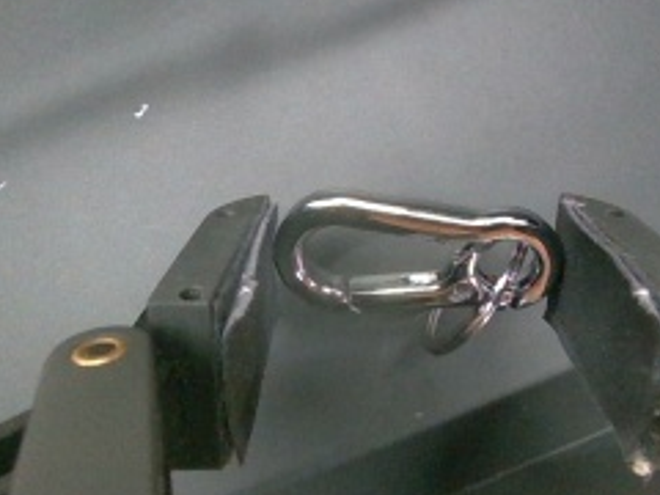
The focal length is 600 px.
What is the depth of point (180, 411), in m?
0.073
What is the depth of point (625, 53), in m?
0.139
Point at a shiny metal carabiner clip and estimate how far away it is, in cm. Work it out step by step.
Location: (452, 287)
Endpoints: (276, 261), (553, 289)
Span in the image = √((553 − 276)² + (289 − 261)²) = 278 px
Physical span ≈ 4.5 cm
Depth = focal length × physical span / span in the image = 600 × 4.5 / 278 = 9.7 cm
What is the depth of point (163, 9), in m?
0.133
